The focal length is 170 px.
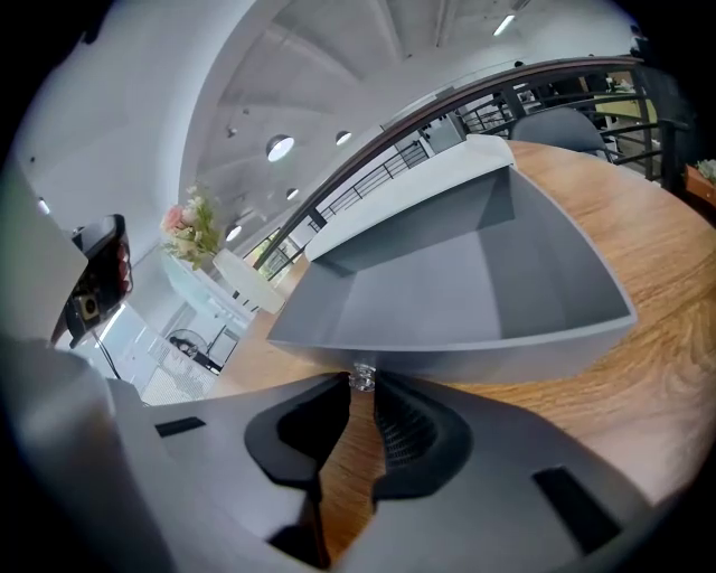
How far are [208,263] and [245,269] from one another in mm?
5308

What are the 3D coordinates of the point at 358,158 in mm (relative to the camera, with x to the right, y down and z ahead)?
(-12, -671, 758)

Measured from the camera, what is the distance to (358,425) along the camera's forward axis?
0.398 ft

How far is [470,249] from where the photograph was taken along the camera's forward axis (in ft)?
0.487

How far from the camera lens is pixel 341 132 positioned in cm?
403.9

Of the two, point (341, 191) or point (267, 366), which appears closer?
point (267, 366)

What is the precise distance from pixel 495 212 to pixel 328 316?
218mm

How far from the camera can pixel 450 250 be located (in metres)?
0.164

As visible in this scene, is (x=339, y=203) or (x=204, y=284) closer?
(x=204, y=284)

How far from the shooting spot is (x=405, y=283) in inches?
7.10

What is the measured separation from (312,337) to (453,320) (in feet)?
0.492

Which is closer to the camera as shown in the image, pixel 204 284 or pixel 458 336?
pixel 458 336

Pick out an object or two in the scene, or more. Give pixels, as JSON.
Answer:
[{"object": "small knob", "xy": [361, 378]}]

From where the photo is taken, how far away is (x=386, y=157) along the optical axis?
5.042 m

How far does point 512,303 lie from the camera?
0.098 metres

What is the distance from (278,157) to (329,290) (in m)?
3.434

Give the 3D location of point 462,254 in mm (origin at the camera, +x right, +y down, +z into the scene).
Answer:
(101, -32, 152)

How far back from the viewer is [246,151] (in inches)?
117.37
